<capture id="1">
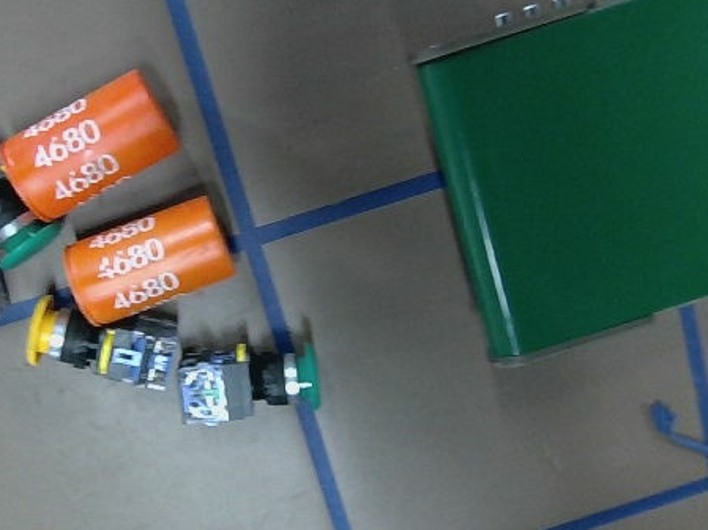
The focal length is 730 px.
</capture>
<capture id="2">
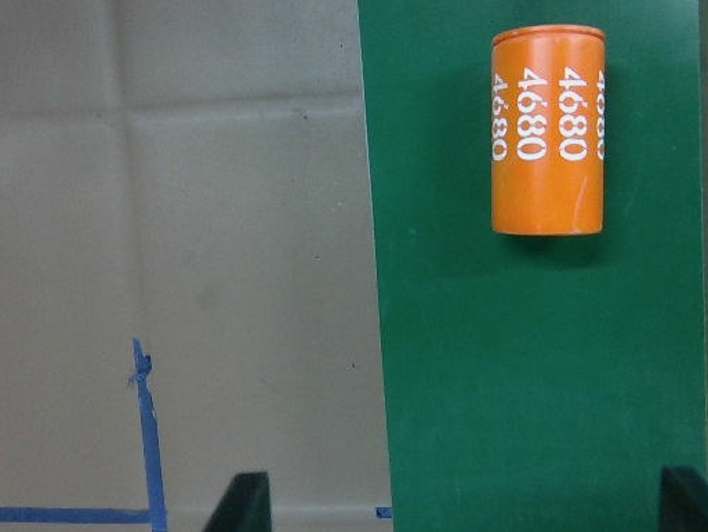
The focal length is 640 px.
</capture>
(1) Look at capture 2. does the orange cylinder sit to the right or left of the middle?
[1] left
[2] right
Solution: [2] right
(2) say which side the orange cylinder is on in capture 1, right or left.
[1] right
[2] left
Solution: [2] left
